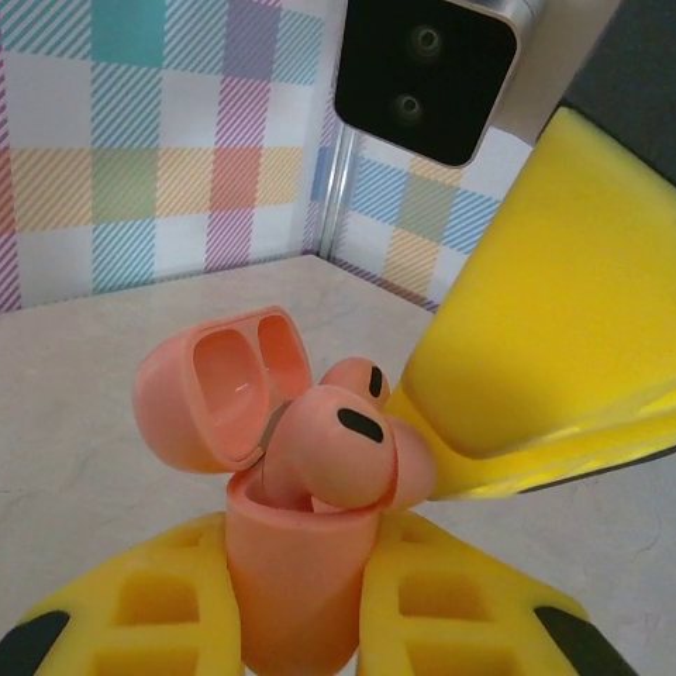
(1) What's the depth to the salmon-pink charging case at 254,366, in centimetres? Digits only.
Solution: 9.2
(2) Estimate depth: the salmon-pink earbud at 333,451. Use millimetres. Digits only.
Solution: 64
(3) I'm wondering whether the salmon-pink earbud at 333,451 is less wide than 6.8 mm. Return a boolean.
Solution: False
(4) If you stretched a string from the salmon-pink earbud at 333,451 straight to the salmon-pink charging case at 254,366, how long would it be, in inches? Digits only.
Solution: 1.2
